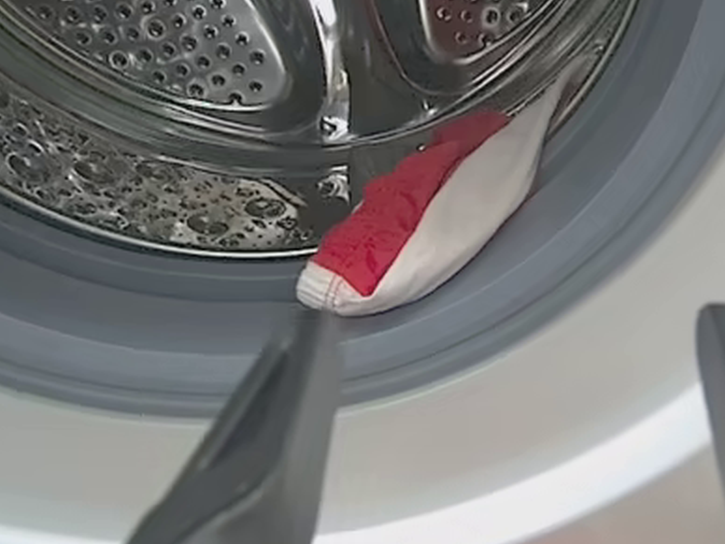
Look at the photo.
Prompt: How far from the camera would you say the spot at [10, 483] is in meters? Digits only.
Response: 0.352

Prompt: How far from the camera would you say the spot at [542, 290] is in meters? Digits only.
Response: 0.322

Prompt: How far from the camera would you say the spot at [675, 507] is in meters? Digits only.
Response: 0.372

Prompt: How far from the camera would you say the spot at [88, 524] is in meters? Digits only.
Response: 0.364

Prompt: How far from the camera would you say the spot at [666, 369] is in meters? Digits only.
Response: 0.324

Prompt: How far from the camera would you say the spot at [131, 374] is in meters? Digits only.
Response: 0.342

Prompt: Find the distance between the spot at [580, 384] and the camera. In meters, please. Digits only.
Response: 0.329

